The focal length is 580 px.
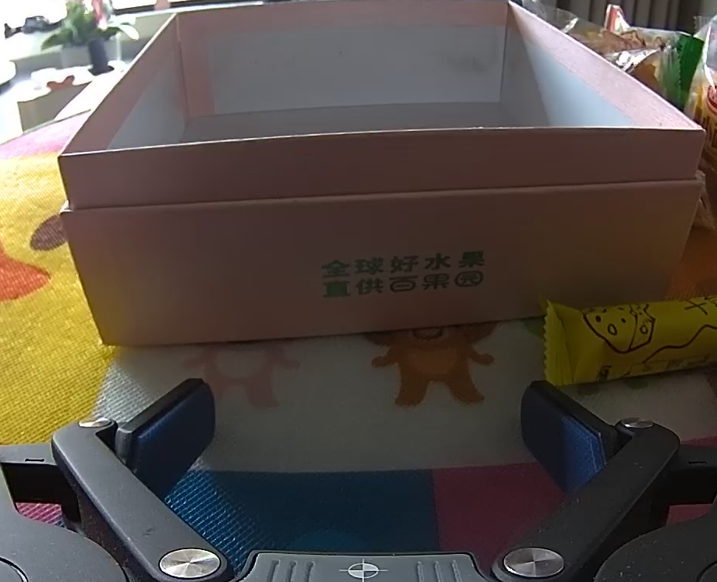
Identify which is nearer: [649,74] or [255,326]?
[255,326]

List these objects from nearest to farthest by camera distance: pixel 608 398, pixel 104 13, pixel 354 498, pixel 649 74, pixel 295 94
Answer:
pixel 354 498 → pixel 608 398 → pixel 649 74 → pixel 295 94 → pixel 104 13

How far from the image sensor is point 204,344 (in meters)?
0.173

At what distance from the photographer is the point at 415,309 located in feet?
0.565

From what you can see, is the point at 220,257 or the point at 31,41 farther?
the point at 31,41

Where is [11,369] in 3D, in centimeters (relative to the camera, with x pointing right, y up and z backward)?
(-11.3, -2.7, -16.6)

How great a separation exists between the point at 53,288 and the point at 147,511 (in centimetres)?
15.6

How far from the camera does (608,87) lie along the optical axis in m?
0.200

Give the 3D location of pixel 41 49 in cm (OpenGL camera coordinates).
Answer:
(-147.5, 109.3, -224.2)

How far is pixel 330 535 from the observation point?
12.9 centimetres

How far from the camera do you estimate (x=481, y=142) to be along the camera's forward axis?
0.145 metres

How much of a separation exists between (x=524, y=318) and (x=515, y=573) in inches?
5.06

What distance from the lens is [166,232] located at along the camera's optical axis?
0.483 feet

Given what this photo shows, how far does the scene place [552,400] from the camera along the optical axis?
0.397ft

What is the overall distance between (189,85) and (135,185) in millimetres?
190

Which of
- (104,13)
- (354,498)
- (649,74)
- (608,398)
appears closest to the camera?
(354,498)

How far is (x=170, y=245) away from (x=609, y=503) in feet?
0.401

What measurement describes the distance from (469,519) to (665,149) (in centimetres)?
11.6

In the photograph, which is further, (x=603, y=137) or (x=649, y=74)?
(x=649, y=74)

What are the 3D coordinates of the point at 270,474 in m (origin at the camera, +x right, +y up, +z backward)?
(-0.022, -0.047, -0.142)

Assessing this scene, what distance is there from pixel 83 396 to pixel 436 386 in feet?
0.342

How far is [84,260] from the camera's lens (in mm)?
149

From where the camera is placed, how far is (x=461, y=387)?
16.4cm
